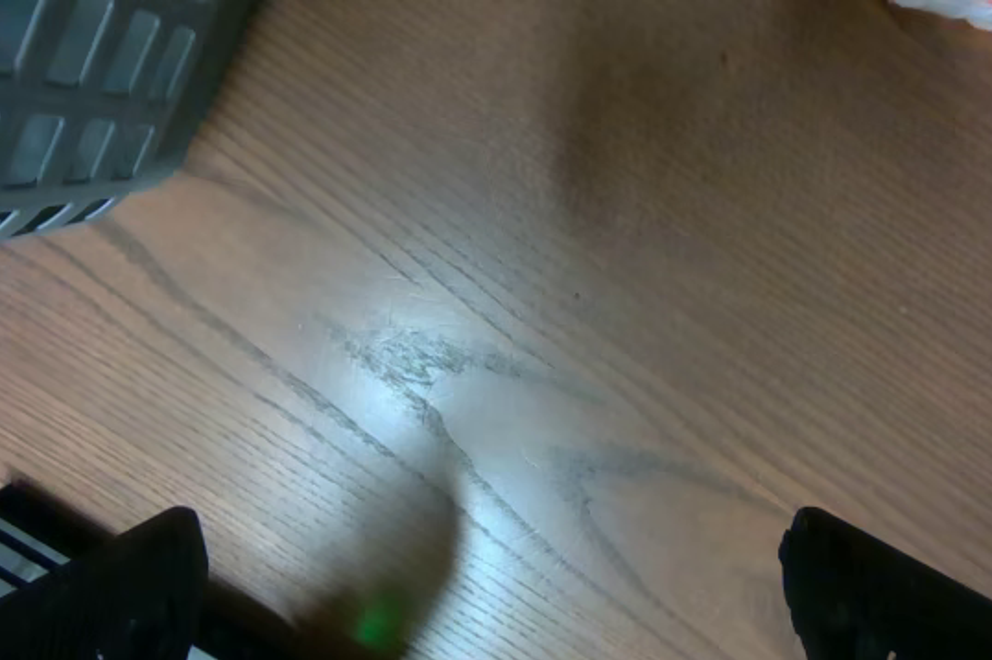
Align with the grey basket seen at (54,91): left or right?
left

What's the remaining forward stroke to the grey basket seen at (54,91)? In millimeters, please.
99

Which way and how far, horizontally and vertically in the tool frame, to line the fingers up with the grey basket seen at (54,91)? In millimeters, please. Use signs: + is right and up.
[-115, 61]

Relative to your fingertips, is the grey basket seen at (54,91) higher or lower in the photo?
higher

